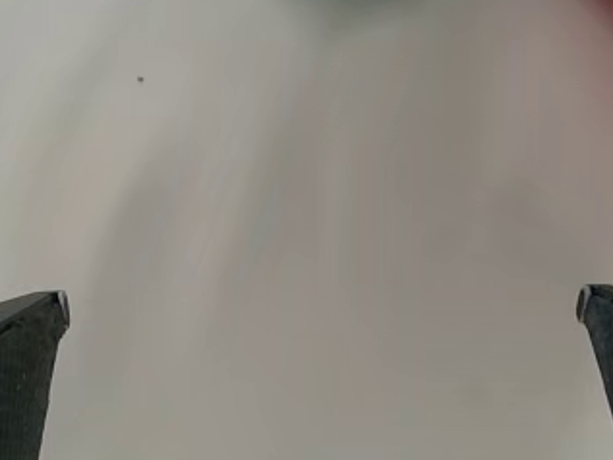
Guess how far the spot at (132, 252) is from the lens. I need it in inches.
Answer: The camera is 7.0 in from the spot at (132, 252).
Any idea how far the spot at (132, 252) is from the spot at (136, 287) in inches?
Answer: It comes to 0.4 in.
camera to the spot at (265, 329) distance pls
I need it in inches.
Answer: 6.7 in.
